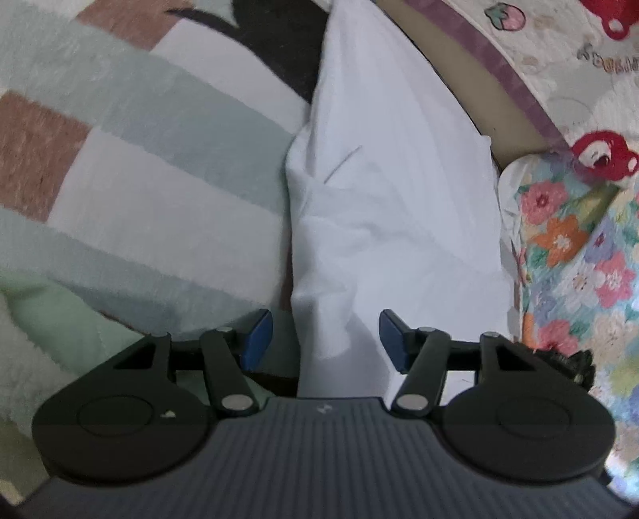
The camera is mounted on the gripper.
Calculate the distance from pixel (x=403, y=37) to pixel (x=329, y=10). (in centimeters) Approximately 20.3 centimeters.
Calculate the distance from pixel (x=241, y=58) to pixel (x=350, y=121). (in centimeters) Approximately 10.7 centimeters.
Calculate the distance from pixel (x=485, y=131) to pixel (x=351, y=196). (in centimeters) Approximately 59.4 centimeters.
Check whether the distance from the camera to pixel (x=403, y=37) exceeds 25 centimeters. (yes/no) yes
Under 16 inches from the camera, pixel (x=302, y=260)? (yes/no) yes
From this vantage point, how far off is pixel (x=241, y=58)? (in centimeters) About 18.3 centimeters from the camera.
